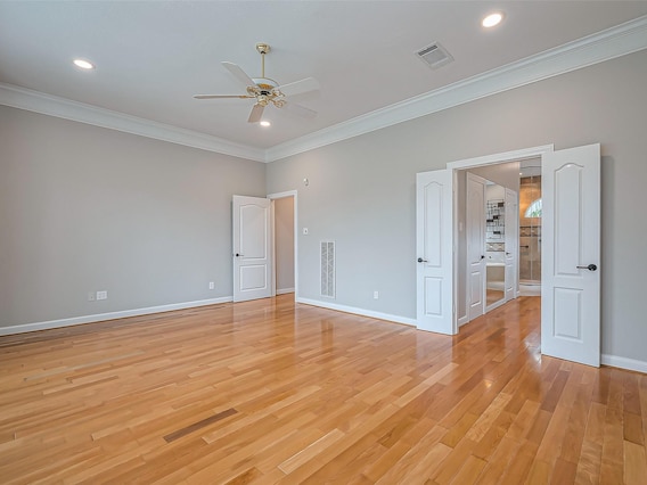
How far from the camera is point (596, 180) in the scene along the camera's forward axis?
297 centimetres

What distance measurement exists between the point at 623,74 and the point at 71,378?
19.8 feet

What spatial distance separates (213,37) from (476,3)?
245 cm

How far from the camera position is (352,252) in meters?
5.43

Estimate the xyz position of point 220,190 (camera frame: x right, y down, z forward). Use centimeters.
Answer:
(-209, -106, 649)

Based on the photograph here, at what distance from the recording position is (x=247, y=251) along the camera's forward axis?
6781mm

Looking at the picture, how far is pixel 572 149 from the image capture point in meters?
3.10

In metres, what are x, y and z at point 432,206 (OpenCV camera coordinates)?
(1.51, -0.49, 4.23)

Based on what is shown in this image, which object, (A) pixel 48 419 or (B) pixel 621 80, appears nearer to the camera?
(A) pixel 48 419

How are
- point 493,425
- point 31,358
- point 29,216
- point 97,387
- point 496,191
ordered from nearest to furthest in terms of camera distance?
point 493,425 → point 97,387 → point 31,358 → point 29,216 → point 496,191

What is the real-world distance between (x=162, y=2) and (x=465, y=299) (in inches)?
194

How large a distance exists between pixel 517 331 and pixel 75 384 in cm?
508

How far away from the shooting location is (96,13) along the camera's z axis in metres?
2.87

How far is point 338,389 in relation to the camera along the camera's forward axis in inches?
105

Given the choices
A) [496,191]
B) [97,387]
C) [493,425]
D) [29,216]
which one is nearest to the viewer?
[493,425]

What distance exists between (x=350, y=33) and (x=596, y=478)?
3.79 meters

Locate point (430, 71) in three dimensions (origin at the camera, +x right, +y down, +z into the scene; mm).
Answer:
(1272, -2035, 3649)

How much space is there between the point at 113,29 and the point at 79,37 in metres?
0.43

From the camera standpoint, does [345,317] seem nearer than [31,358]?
No

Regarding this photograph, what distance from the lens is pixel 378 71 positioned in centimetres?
368

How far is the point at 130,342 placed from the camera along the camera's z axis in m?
4.08

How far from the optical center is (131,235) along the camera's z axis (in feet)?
17.7

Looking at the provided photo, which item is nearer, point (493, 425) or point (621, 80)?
point (493, 425)
